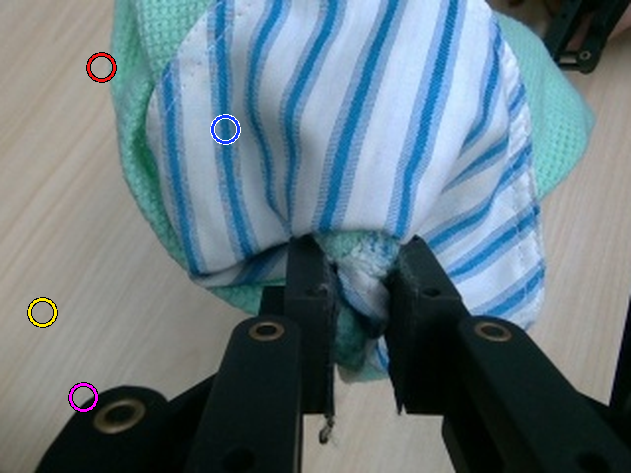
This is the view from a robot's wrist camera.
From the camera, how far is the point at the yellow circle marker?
approx. 24.0 centimetres
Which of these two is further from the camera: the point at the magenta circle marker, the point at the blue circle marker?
the point at the magenta circle marker
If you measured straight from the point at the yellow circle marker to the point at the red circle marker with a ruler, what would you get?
approx. 16.7 centimetres
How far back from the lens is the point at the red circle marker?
approx. 29.0 centimetres
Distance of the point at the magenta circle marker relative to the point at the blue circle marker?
approx. 20.6 centimetres
